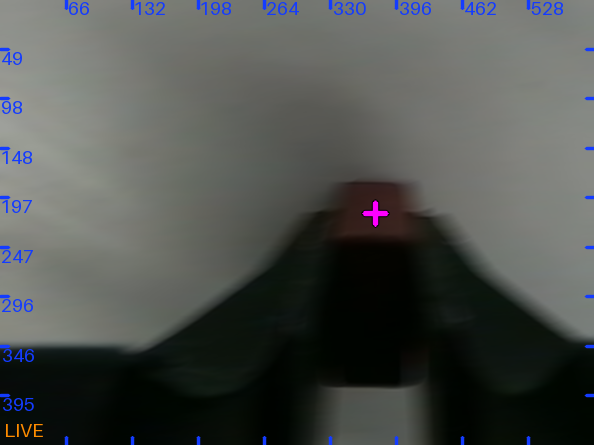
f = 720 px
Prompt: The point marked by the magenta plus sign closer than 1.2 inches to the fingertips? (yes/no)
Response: Yes.

